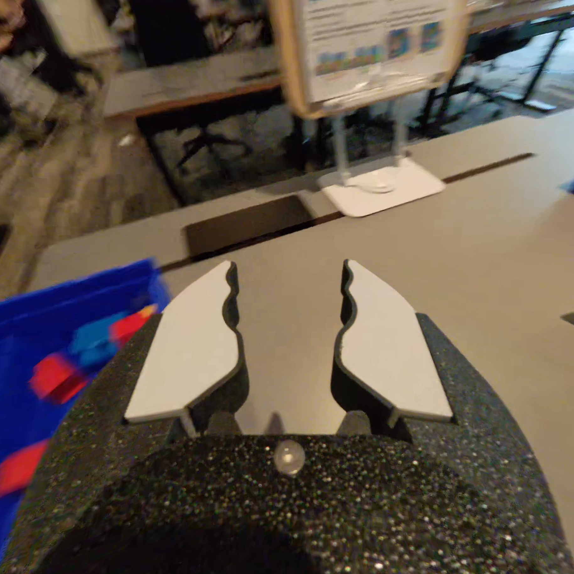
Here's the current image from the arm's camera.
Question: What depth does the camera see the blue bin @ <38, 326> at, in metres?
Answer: Depth: 0.333 metres.

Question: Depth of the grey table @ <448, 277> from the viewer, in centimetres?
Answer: I'd estimate 38.9 centimetres.

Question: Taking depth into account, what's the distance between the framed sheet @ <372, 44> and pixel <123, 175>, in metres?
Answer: Roughly 2.592 metres.

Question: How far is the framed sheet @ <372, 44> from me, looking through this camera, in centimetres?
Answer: 40.2 centimetres or so.

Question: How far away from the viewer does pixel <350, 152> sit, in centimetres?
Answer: Close to 219.2 centimetres.

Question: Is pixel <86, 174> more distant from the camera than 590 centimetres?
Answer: no

